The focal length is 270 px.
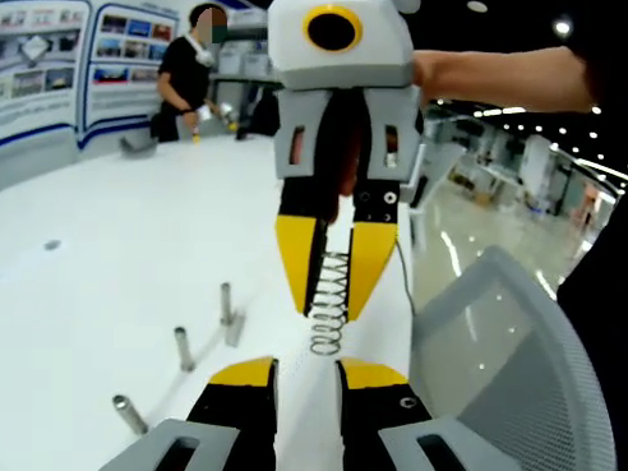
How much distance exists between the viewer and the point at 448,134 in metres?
5.383

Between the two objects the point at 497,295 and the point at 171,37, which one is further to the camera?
the point at 171,37

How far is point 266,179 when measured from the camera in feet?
2.784

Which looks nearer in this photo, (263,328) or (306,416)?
(306,416)

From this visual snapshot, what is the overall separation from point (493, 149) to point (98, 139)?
6828mm

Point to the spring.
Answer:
(328, 301)

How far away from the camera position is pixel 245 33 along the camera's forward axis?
2.110m

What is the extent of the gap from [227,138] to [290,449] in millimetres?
1608

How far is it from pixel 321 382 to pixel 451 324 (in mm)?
192

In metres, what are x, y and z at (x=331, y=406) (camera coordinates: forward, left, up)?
(0.227, -0.019, -0.167)

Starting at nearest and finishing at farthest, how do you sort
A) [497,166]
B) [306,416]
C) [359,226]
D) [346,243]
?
[359,226] < [306,416] < [346,243] < [497,166]

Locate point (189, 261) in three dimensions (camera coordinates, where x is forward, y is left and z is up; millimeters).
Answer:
(392, 195, -41)

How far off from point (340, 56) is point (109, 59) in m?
2.452

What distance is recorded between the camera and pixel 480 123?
4.967m

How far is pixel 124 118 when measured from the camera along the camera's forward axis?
5.905 ft

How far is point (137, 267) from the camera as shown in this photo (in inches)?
13.58

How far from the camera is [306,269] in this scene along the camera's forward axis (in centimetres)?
12.2

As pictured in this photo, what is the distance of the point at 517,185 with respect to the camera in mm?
4462
